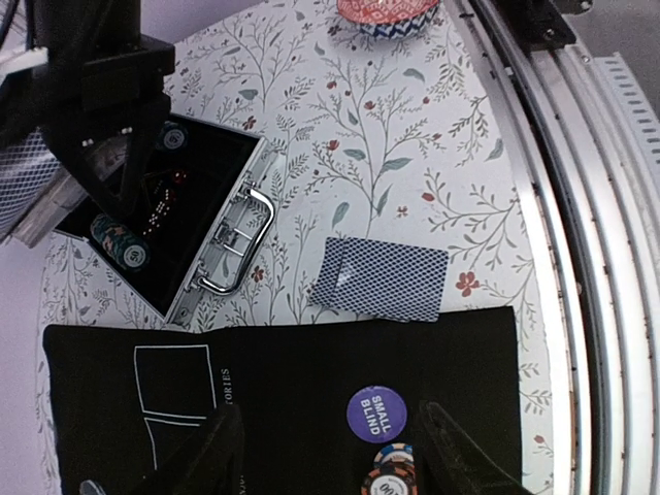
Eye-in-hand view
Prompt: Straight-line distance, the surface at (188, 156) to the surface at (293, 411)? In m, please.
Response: About 0.300 m.

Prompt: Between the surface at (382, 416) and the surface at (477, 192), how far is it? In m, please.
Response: About 0.194 m.

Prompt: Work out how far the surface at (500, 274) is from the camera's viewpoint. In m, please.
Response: About 0.246 m.

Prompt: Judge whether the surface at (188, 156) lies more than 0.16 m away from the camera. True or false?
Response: True.

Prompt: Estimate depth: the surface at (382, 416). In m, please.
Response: About 0.241 m.

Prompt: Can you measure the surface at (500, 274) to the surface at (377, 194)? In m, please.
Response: About 0.124 m.

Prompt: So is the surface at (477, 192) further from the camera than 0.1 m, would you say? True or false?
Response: True.

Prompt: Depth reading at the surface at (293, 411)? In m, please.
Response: About 0.266 m.

